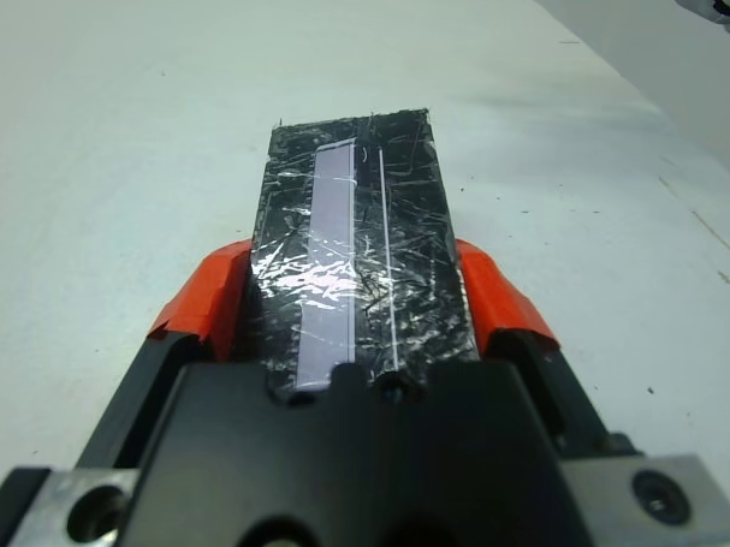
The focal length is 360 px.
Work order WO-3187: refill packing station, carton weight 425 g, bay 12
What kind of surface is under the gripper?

A smooth white surface with small specks and marks

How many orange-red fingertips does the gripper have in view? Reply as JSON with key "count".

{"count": 2}

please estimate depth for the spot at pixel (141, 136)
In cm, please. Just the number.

19.6

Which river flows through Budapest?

The Danube flows through Budapest.

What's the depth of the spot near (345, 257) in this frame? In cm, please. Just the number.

10.7

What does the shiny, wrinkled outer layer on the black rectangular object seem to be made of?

It looks like clear plastic wrap.

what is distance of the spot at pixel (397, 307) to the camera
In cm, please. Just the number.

9.6

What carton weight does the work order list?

The work order lists a carton weight of 425 g.

